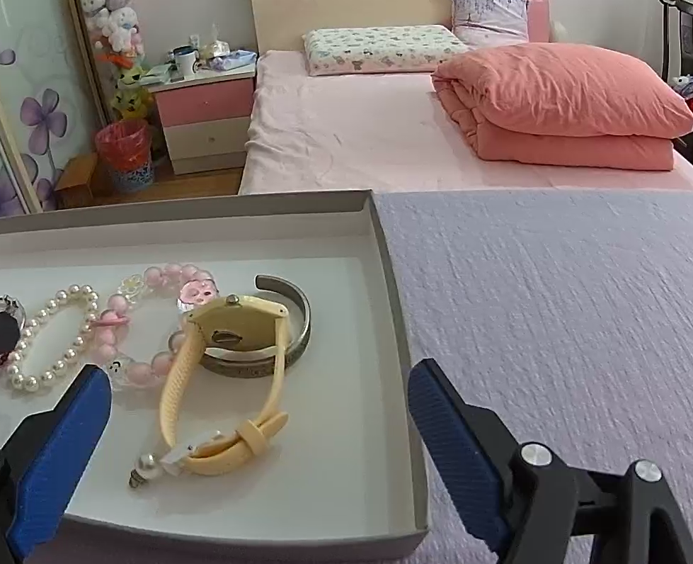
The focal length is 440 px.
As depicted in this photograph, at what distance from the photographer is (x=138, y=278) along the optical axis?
0.795ft

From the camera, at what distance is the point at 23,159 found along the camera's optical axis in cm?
125.8

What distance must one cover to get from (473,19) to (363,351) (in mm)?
1980

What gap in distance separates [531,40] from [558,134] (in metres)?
1.281

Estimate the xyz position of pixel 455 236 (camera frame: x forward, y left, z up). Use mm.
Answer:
(293, -75, 30)

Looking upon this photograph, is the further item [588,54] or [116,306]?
[588,54]

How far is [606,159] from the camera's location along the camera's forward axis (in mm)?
963

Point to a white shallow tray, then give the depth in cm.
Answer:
(396,329), 19.8 cm

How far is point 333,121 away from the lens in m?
1.204

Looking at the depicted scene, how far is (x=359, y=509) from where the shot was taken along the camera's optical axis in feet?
0.513

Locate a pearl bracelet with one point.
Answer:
(49, 343)

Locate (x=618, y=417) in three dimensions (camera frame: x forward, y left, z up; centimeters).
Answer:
(18.2, -14.0, -6.9)

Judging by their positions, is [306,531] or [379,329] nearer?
[306,531]

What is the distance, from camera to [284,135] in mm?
1140

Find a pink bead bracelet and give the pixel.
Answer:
(156, 280)

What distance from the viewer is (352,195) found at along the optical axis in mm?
272

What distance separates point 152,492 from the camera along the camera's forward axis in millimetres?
156

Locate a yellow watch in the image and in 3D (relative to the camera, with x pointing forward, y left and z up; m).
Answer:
[219, 393], at (0.197, 0.058, -0.054)

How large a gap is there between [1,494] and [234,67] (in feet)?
6.232

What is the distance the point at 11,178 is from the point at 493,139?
1.589 metres

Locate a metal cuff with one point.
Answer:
[297,329]

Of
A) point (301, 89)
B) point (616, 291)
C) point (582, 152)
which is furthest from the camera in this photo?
point (301, 89)
